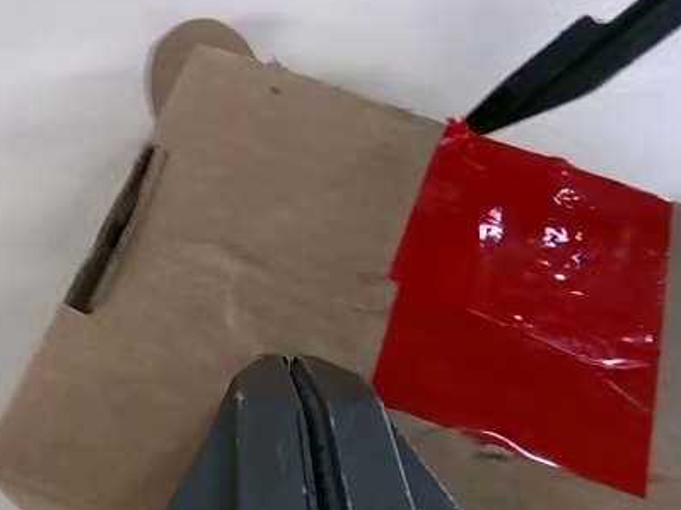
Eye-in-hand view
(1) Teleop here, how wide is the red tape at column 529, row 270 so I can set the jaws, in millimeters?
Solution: The red tape at column 529, row 270: about 46 millimeters.
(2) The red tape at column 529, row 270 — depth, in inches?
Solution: Looks like 4.5 inches.
